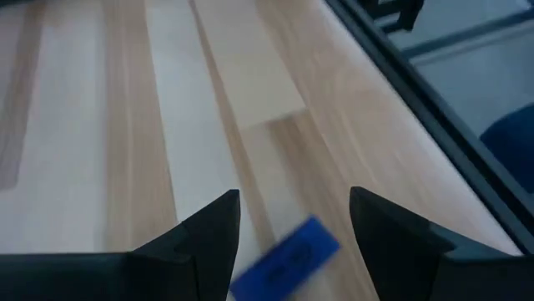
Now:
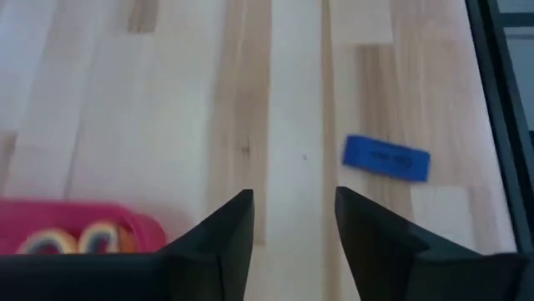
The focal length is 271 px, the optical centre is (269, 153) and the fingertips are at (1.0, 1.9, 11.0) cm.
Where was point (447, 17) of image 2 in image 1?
[352, 68]
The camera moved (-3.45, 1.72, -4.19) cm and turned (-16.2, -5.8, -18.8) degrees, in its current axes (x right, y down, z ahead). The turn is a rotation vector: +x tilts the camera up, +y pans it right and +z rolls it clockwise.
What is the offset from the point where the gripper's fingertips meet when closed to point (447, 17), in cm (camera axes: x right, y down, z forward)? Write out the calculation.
Match in image 1: (352, 68)
Lens distortion: small, but the parallax is too slight for a reliable depth
Estimated depth ≈ 19.1 cm
Right of the camera ≈ 12.7 cm
Down from the camera ≈ -9.7 cm
From the fingertips = (right, down, depth) - fingertips = (12.7, -9.7, 19.1) - (1.0, 1.9, 11.0) = (11.7, -11.6, 8.1) cm
If I closed now, would that point be between the fingertips? no
